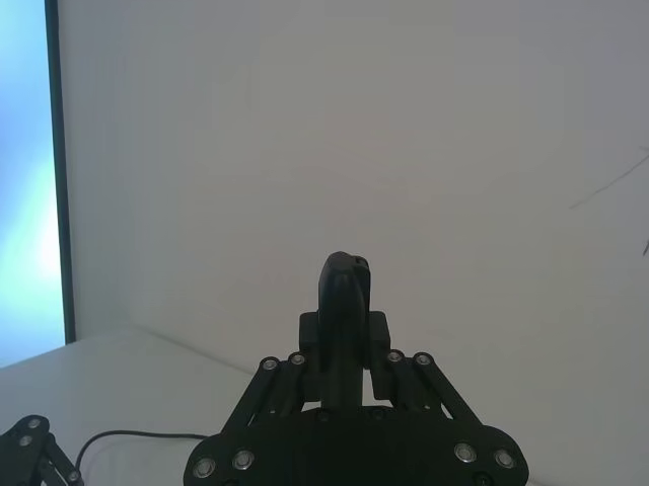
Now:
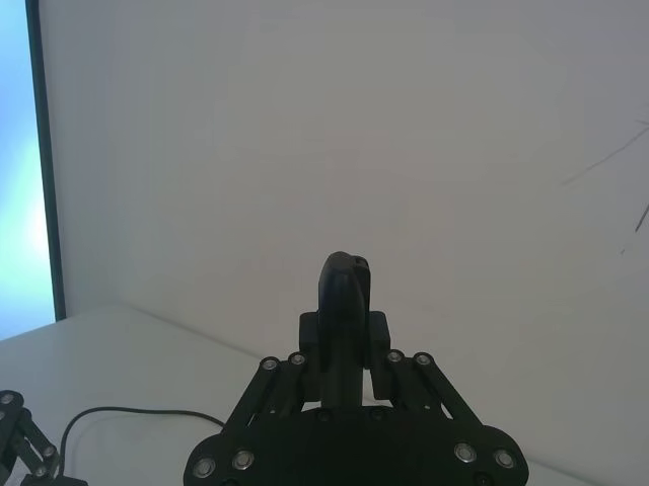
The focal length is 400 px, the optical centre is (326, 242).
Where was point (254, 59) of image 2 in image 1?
[265, 89]
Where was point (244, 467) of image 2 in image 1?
on the gripper
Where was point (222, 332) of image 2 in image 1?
[232, 355]
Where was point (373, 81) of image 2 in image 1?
[381, 110]
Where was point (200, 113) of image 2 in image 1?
[212, 141]
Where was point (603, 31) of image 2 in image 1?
[602, 64]
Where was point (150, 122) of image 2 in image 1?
[163, 148]
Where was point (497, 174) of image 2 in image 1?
[503, 199]
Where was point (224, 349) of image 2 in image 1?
[234, 372]
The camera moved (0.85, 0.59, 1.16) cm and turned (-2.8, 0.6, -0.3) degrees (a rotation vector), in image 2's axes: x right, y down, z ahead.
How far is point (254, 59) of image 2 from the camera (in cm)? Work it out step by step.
Match in image 1: (265, 89)
Lens distortion: small
Without the rotation = (265, 89) rotated by (2.8, -0.6, 0.3) degrees = (260, 66)
Parallax in y = 66 - 59 = 7 px, too small to triangulate
Estimated depth ≈ 58.8 cm
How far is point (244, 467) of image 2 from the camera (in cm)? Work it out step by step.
Match in image 1: it moves with the camera, so can't triangulate
Estimated depth ≈ 9.7 cm
